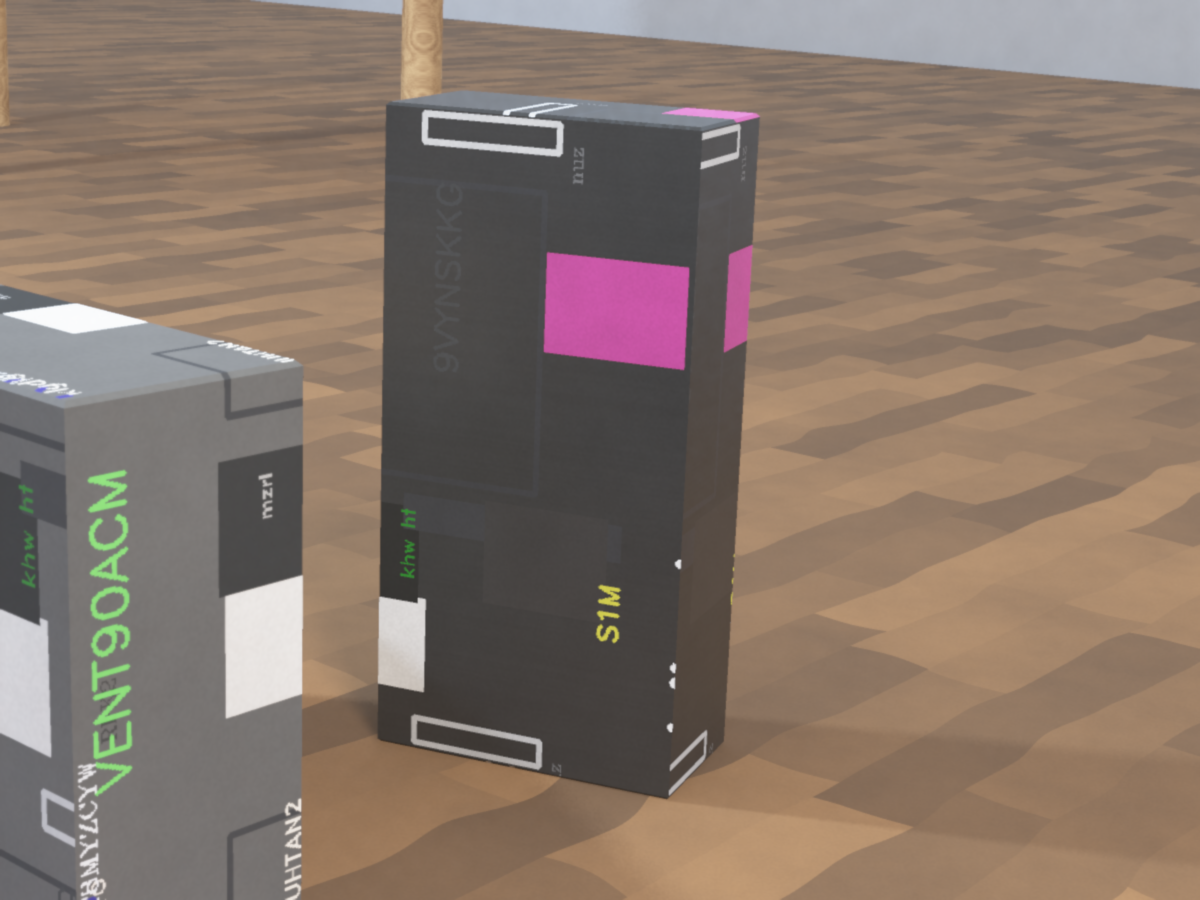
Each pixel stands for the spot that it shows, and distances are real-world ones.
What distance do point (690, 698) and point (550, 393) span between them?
0.089 m

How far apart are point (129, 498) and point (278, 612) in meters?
0.034

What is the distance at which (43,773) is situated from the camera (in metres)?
0.289

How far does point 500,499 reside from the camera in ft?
1.810

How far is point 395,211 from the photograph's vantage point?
0.545 meters

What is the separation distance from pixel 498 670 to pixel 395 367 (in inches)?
3.31

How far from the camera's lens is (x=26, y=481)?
0.280 meters

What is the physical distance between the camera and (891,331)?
3.828 feet

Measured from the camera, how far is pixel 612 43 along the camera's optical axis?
10.746 feet

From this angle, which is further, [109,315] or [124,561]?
[109,315]

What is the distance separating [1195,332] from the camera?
1.198m

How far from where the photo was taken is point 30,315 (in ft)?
1.059

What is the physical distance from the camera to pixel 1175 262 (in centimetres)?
143.6

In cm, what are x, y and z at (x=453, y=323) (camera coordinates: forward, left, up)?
(54.6, 3.7, 3.2)

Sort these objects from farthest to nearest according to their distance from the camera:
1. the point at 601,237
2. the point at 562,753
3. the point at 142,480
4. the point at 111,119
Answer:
the point at 111,119, the point at 562,753, the point at 601,237, the point at 142,480

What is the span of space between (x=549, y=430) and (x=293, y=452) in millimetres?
242

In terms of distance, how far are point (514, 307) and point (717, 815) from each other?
0.139 metres

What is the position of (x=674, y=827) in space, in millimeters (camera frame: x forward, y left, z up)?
(537, -19, -95)

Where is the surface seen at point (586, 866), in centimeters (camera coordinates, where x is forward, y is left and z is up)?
(51.3, 0.3, -10.0)

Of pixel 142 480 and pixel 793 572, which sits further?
pixel 793 572

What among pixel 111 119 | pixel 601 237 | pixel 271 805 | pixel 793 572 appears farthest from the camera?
pixel 111 119

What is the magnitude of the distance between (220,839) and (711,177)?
0.258 metres

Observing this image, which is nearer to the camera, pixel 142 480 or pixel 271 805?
pixel 142 480
